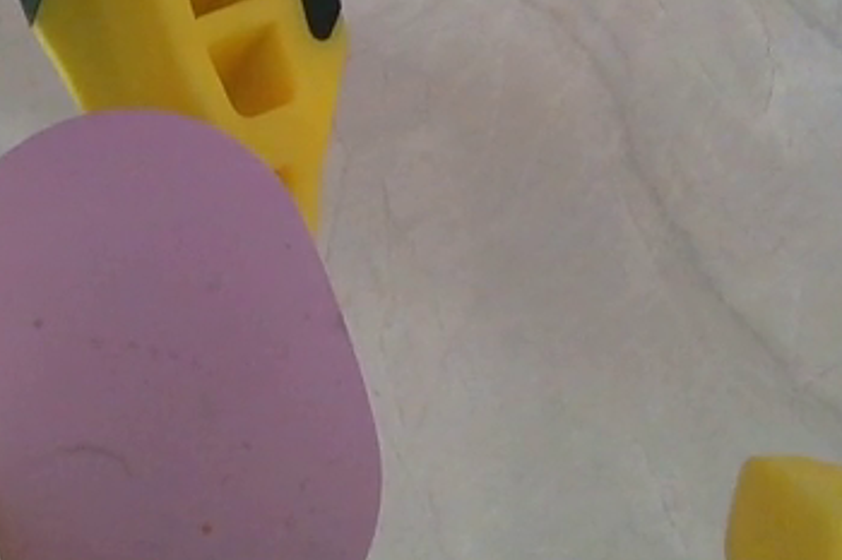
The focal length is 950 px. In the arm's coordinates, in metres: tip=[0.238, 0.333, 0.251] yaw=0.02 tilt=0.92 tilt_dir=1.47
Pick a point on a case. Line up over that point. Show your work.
Case: at (157, 431)
Spot straight below the gripper: (350, 516)
Error right in the picture ≈ -0.020 m
Error up in the picture ≈ 0.007 m
Picture right, in the arm's axes = (cos(yaw), sin(yaw)) = (cos(0.02), sin(0.02)) = (1.000, 0.020)
Picture up, in the arm's axes = (-sin(yaw), cos(yaw)) = (-0.020, 1.000)
Move = error right × picture right + error up × picture up = -0.020 × (1.000, 0.020) + 0.007 × (-0.020, 1.000) = (-0.020, 0.007) m
Goal = tip + move = (0.238, 0.333) + (-0.020, 0.007) = (0.218, 0.340) m
Distance to move = √((-0.020)² + 0.007²) = 0.021 m
Already lined up (within 0.02 m)? 0.021 ≥ 0.02, so no
